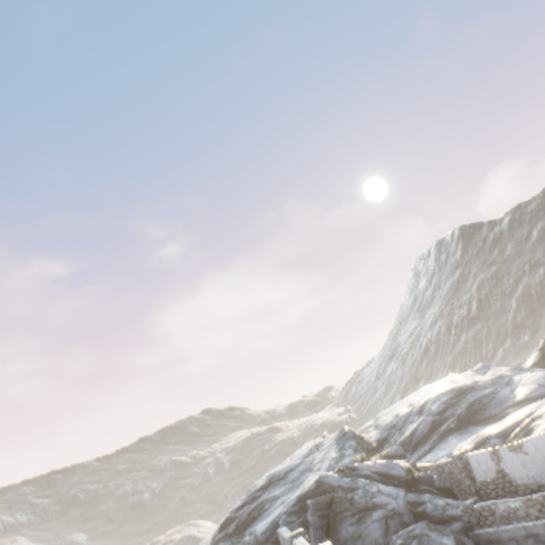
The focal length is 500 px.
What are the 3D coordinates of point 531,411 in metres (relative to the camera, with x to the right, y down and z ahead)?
(15.91, 8.51, 28.69)

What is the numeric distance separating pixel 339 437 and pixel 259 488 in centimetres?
651

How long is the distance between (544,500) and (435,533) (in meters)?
5.16

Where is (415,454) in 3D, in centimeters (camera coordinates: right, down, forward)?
(952, 1195, 3163)

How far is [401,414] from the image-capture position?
3719 cm

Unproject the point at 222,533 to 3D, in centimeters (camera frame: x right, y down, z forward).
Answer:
(-310, 1744, 3375)

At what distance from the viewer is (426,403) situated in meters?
36.3

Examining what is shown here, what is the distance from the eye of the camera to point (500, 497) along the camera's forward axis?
2175 cm

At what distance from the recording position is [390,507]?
75.7 ft

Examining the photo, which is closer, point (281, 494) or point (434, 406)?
point (281, 494)

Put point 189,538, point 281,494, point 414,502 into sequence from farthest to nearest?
1. point 189,538
2. point 281,494
3. point 414,502

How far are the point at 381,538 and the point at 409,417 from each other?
580 inches

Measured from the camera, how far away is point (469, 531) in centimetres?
2191

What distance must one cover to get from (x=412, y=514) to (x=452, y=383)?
1714 cm

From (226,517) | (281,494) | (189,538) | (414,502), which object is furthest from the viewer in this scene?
(189,538)

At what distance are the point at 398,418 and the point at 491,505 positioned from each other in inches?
623

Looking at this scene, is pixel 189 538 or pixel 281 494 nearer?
pixel 281 494

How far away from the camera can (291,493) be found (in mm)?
30683

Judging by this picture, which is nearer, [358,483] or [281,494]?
[358,483]

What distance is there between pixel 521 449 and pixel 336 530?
9.73m

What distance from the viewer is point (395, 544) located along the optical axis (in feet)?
71.7

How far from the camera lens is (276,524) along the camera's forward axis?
89.9 feet

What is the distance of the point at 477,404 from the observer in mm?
33792
